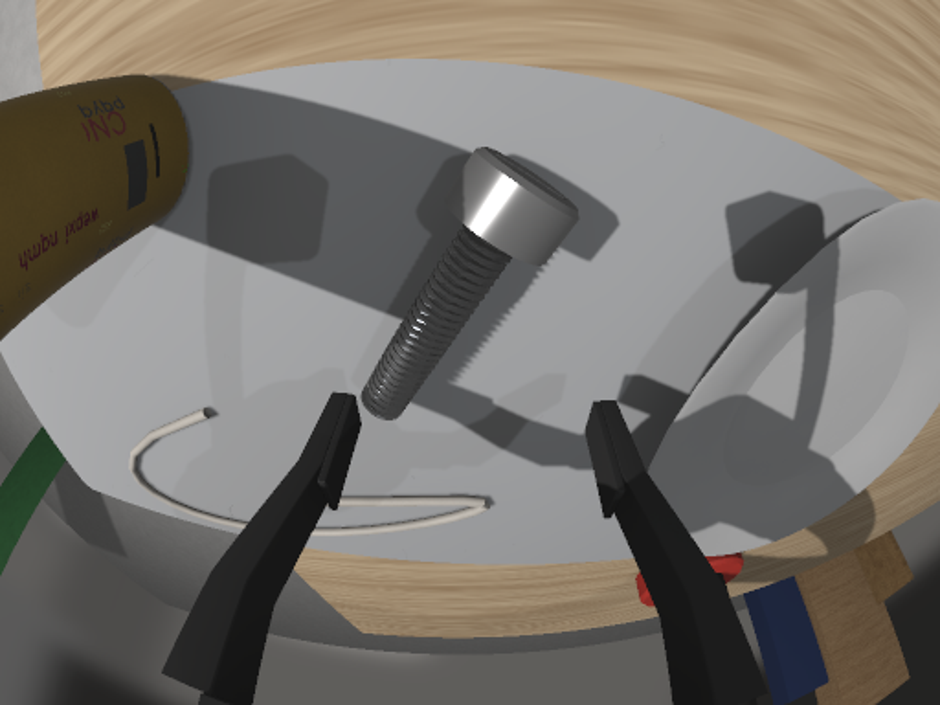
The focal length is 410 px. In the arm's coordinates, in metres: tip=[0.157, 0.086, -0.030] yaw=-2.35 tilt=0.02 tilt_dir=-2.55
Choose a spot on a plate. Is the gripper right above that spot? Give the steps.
Plate: pixel (812, 388)
Where the gripper would land: (473, 369)
Offset right in the picture ≈ 0.164 m
Offset up in the picture ≈ -0.008 m
Picture right, in the arm's axes = (cos(yaw), sin(yaw)) = (cos(-2.35), sin(-2.35)) = (-0.703, -0.711)
Picture up, in the arm's axes = (-sin(yaw), cos(yaw)) = (0.711, -0.703)
Move = offset right × picture right + offset up × picture up = 0.164 × (-0.703, -0.711) + (-0.008) × (0.711, -0.703) = (-0.121, -0.111) m
Goal = tip + move = (0.157, 0.086) + (-0.121, -0.111) = (0.036, -0.025) m
Distance to move = √((-0.121)² + (-0.111)²) = 0.164 m
Lined up (within 0.02 m)? 0.164 ≥ 0.02, so no
